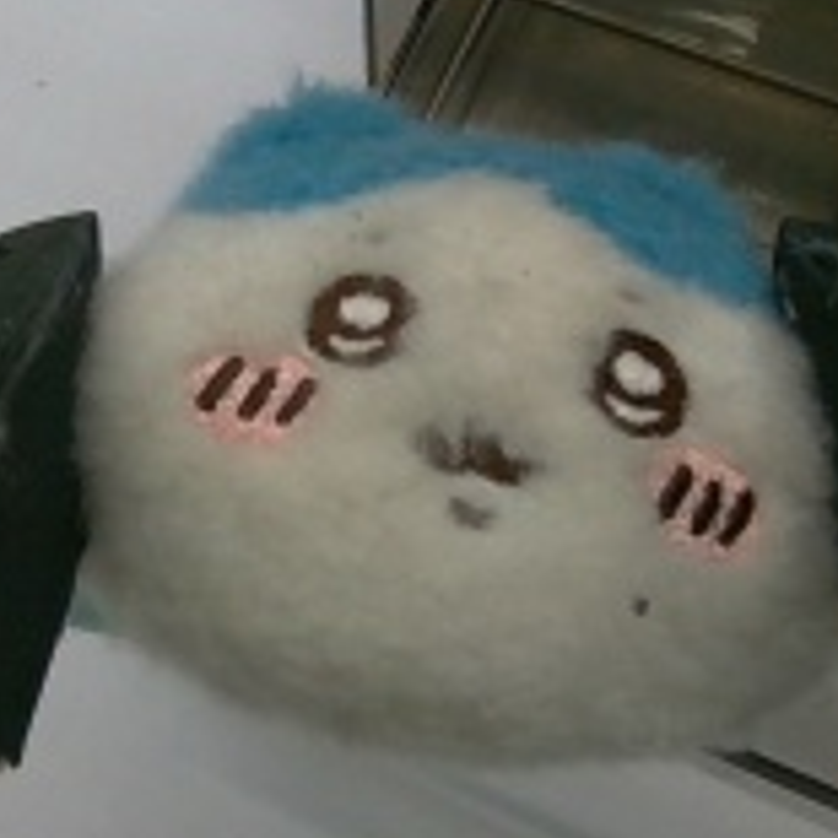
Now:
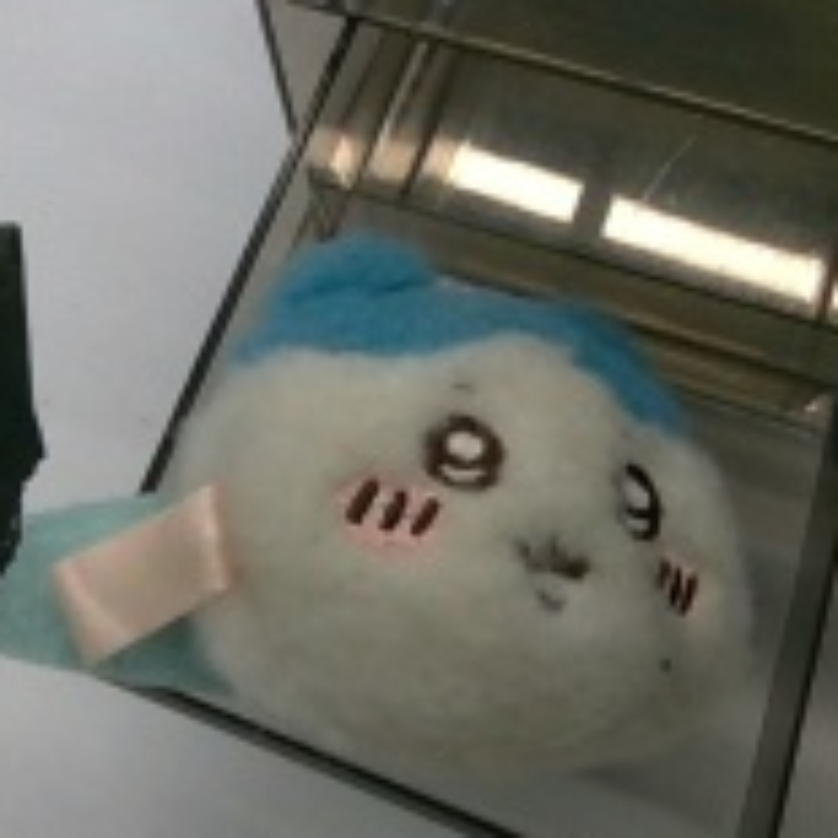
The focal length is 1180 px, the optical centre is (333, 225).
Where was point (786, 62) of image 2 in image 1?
[830, 36]
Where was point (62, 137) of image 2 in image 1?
[131, 66]
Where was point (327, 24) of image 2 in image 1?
out of view
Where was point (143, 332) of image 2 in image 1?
hidden
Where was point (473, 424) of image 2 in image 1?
moved
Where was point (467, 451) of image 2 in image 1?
moved
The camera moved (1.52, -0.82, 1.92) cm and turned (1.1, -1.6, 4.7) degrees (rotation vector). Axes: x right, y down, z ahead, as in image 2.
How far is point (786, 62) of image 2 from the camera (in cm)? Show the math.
Same point in image 1: (830, 36)
Lens distortion: small
With the camera's turn undone = (830, 36) rotated by (-1.1, 1.6, -4.7) degrees = (851, 15)
Disparity in x = 851 - 786 = 65 px
Pixels from centre = 851 - 333 = 518 px
Depth = (focal length * move right - pixels from centre * move ahead) / disparity = (1180 * 1.52 - 518 * 1.92) / 65 = (1793.6 - 994.56) / 65 = 799.04 / 65 = 12.3 cm
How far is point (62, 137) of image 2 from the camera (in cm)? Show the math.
Same point in image 1: (131, 66)
Lens distortion: small
With the camera's turn undone = (131, 66) rotated by (-1.1, 1.6, -4.7) degrees = (154, 105)
Disparity in x = 154 - 62 = 92 px
Pixels from centre = 154 - 333 = -179 px
Depth = (focal length * move right - pixels from centre * move ahead) / disparity = (1180 * 1.52 - (-179) * 1.92) / 92 = (1793.6 - (-343.68)) / 92 = 2137.28 / 92 = 23.2 cm
